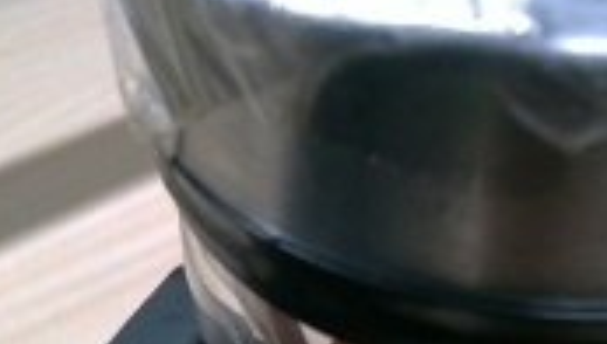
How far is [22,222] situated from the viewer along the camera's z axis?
31.3cm

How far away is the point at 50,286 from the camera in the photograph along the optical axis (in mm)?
280

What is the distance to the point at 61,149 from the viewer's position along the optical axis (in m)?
0.354

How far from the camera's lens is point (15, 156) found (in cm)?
35.2

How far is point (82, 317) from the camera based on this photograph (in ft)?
0.866
